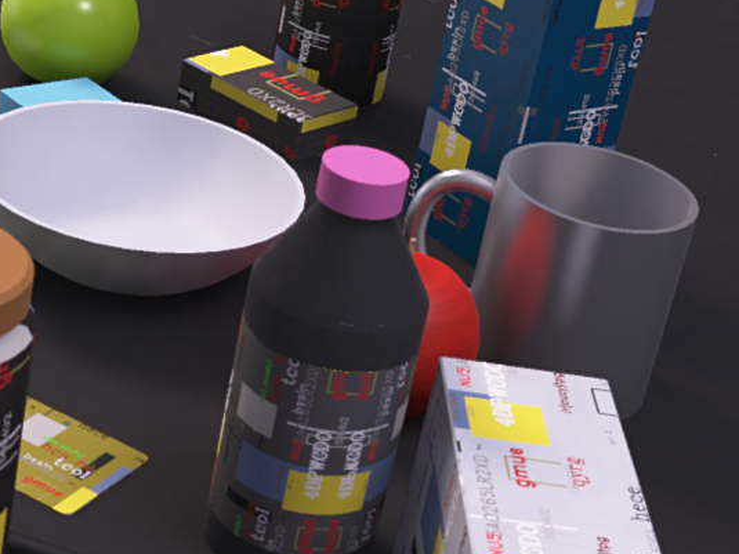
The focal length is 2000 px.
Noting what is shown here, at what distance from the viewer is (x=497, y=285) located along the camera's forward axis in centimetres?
85.1

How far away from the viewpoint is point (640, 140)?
3.829 feet

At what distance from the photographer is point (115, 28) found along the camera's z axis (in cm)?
104.5

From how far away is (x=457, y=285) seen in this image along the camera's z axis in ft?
2.691

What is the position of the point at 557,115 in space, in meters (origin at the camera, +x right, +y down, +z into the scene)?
(0.089, -0.077, 0.947)

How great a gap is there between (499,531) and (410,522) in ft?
0.340

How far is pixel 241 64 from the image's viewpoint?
1.085 m

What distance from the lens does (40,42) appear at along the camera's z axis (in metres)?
1.037

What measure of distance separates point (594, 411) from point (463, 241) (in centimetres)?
29.7

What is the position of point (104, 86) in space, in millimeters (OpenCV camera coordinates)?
(-145, -104, 1088)

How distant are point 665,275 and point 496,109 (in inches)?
5.77

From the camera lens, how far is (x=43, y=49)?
1038 mm

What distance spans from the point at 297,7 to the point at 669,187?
294 millimetres

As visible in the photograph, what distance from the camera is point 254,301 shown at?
685 mm

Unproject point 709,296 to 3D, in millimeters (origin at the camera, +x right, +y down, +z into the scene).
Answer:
(169, 10, 999)

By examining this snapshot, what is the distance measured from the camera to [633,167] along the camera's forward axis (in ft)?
2.918
